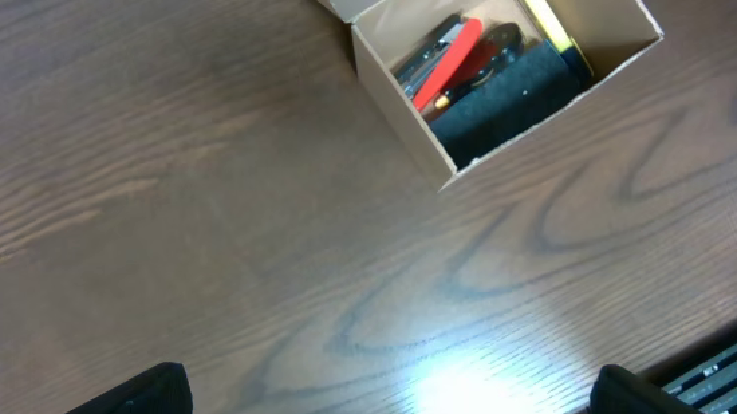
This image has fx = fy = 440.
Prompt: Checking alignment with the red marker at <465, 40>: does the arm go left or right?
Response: right

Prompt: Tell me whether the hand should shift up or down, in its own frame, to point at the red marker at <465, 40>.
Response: up

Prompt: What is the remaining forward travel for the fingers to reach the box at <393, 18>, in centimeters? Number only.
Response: 31.7

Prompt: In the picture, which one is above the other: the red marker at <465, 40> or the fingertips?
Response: the red marker at <465, 40>

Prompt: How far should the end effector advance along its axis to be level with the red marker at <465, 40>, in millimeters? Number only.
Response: 361

